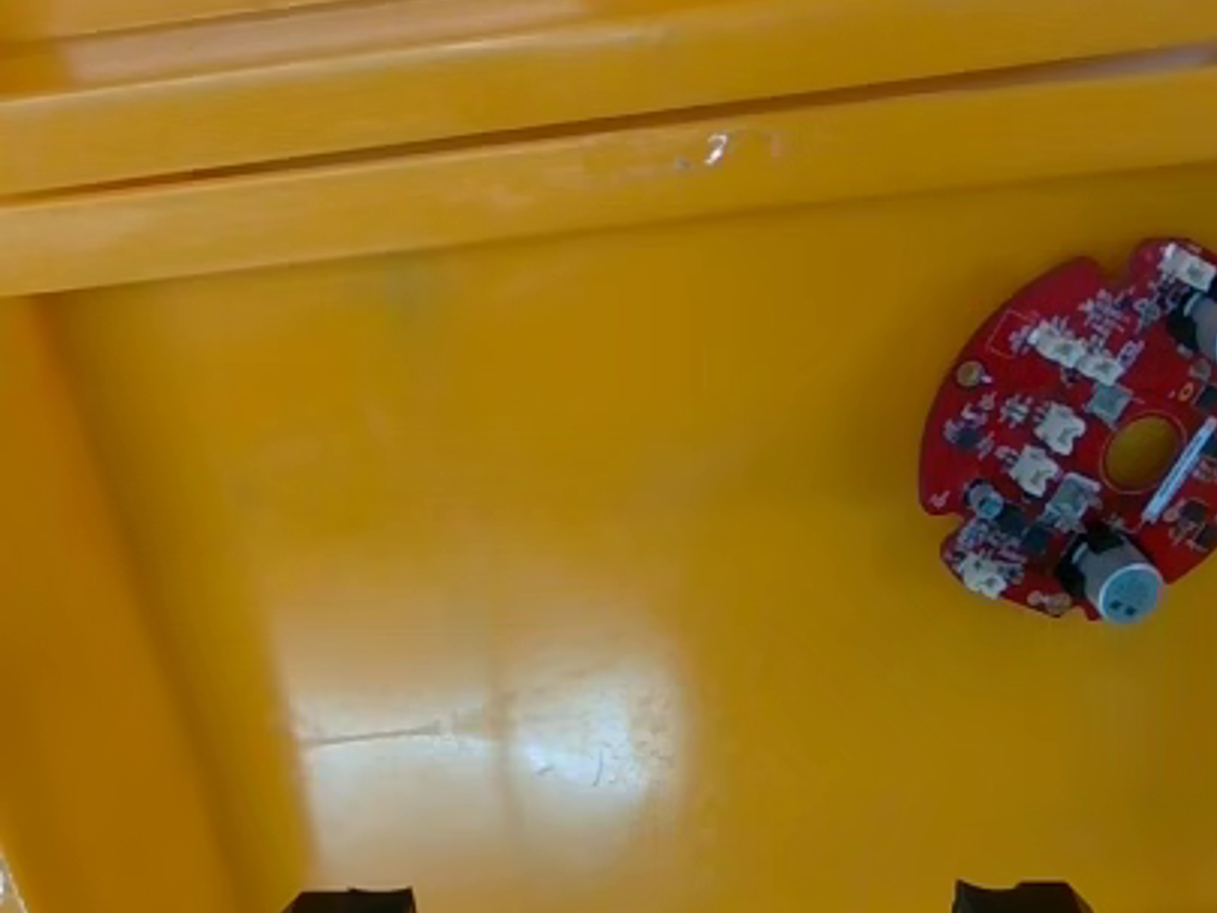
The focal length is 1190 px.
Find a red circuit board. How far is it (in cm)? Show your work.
Pixel: (1025, 432)
Edge pixels: (1020, 605), (1198, 249)
Size in the image = sqrt((1198 - 1020)^2 + (605 - 249)^2) = 398 px
Real size ≈ 9.2 cm
Depth = focal length * real size / size in the image = 1190 * 9.2 / 398 = 27.5 cm
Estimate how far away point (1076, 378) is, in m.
0.26
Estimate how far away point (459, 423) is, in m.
0.27
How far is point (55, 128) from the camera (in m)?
0.18
